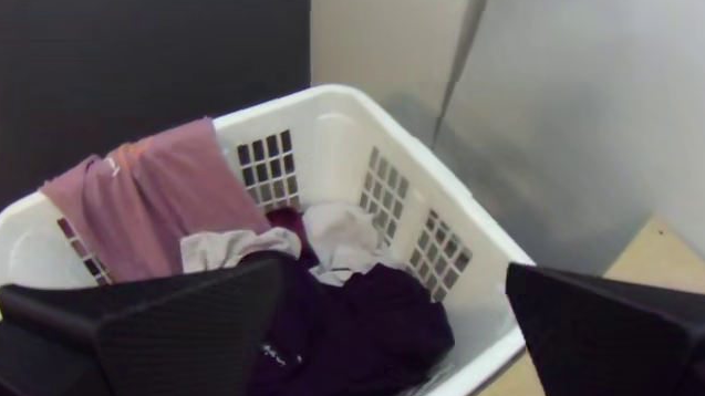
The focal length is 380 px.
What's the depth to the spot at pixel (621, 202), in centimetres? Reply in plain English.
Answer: From the lens, the spot at pixel (621, 202) is about 43.6 cm away.
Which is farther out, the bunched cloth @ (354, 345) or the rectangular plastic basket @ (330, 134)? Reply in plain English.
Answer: Of the bunched cloth @ (354, 345) and the rectangular plastic basket @ (330, 134), the one with the larger depth is the rectangular plastic basket.
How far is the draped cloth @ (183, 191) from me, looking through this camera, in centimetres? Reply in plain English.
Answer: In this image, the depth of the draped cloth @ (183, 191) is roughly 45.3 cm.
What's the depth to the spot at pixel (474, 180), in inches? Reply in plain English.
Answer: The distance between the lens and the spot at pixel (474, 180) is 27.2 in.
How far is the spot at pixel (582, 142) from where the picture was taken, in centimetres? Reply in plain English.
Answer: The spot at pixel (582, 142) has a depth from the camera of 46.1 cm.
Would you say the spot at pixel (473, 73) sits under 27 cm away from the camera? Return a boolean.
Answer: False
